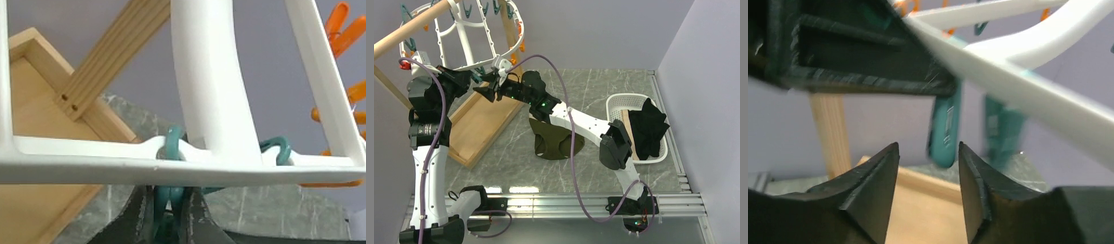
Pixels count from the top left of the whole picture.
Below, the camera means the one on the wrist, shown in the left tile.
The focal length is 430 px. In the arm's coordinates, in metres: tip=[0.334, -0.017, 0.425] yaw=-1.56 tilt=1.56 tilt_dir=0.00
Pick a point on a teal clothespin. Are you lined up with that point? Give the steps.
Teal clothespin: pixel (169, 146)
Spot straight below the gripper: (174, 193)
Gap right in the image ≈ -0.019 m
Gap up in the image ≈ -0.003 m
Image right, in the arm's axes = (cos(yaw), sin(yaw)) = (cos(-1.56), sin(-1.56)) = (0.011, -1.000)
Image up, in the arm's axes = (-sin(yaw), cos(yaw)) = (1.000, 0.011)
Move = gap right * image right + gap up * image up = -0.019 * (0.011, -1.000) + (-0.003) * (1.000, 0.011) = (-0.003, 0.019) m
New position = tip + move = (0.334, -0.017) + (-0.003, 0.019) = (0.331, 0.002) m
Distance to move = sqrt((-0.003)^2 + 0.019^2) = 0.019 m
Lined up (within 0.02 m)? 0.019 < 0.02, so yes
